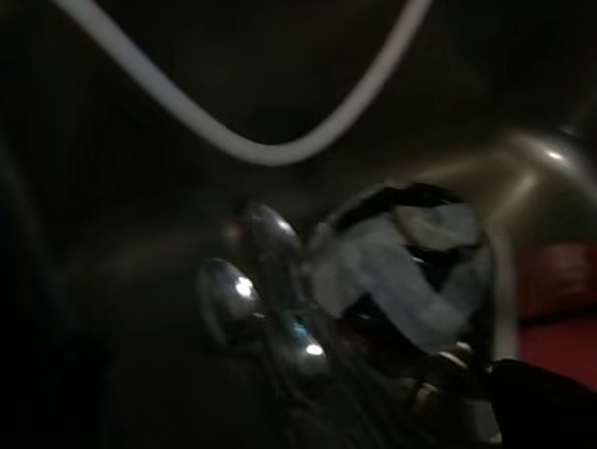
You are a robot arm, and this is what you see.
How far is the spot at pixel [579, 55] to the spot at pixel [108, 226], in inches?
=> 13.6 in.
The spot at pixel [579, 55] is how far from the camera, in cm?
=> 49.0 cm.
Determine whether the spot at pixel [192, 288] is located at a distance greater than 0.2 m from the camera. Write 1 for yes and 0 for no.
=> 1
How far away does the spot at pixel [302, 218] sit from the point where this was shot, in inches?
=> 17.0 in.
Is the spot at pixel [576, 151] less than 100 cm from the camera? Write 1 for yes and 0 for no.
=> 1
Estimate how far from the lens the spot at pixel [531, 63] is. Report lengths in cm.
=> 48.1 cm.
